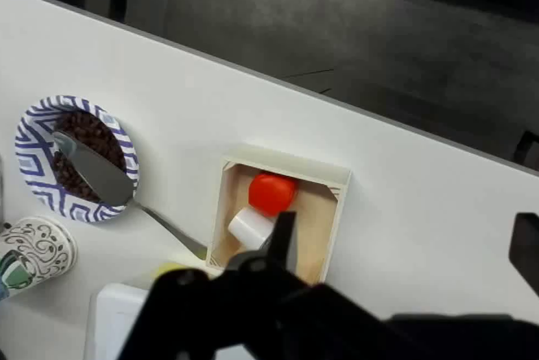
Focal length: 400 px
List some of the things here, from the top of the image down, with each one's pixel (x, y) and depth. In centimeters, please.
1. patterned paper bowl: [35, 147], 49.1 cm
2. gray spatula: [111, 184], 47.2 cm
3. red plastic object: [271, 194], 43.1 cm
4. wooden box: [318, 203], 47.4 cm
5. white cylinder: [249, 227], 45.3 cm

